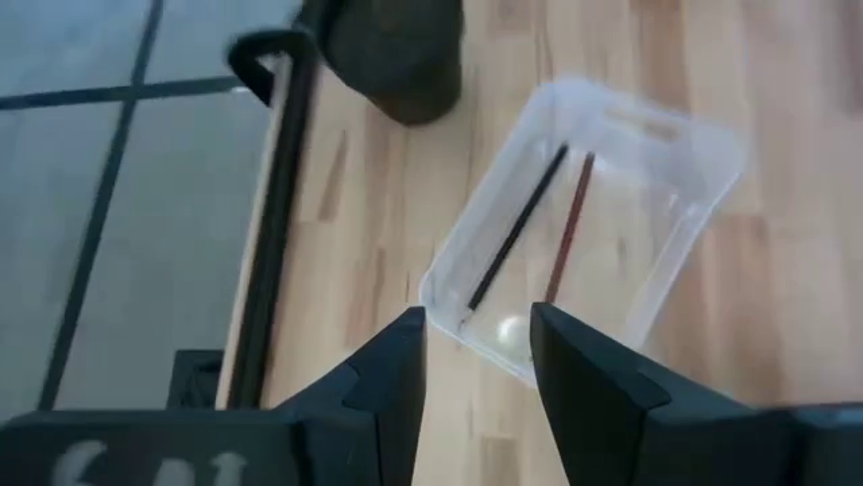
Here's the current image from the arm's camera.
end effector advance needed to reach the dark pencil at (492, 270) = 23 cm
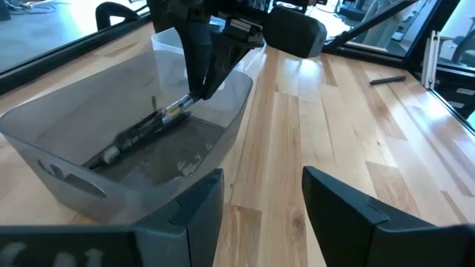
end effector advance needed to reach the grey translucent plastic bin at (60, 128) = 11 cm
